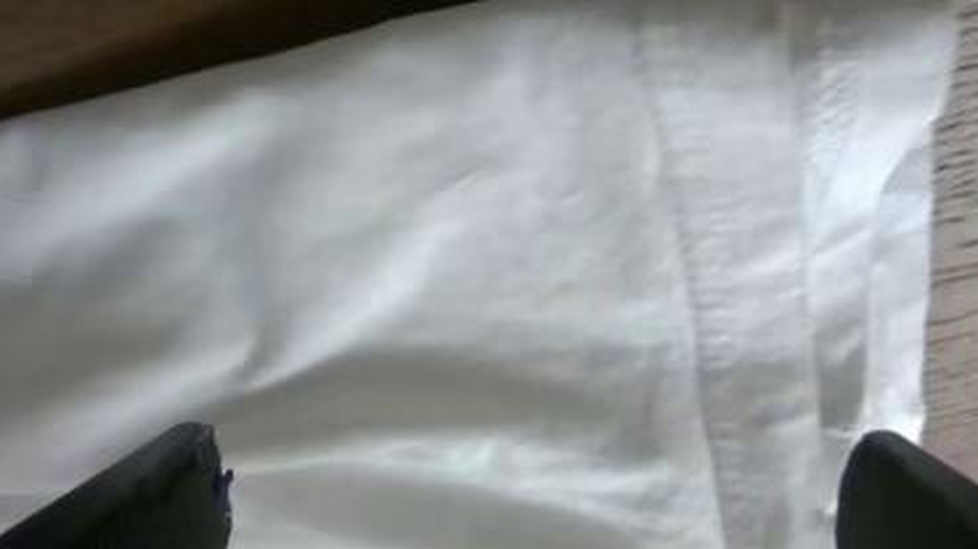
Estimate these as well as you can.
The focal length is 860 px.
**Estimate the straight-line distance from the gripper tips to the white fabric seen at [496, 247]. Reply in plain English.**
Straight-line range from the fingertips to the white fabric seen at [496, 247]: 2.3 inches.

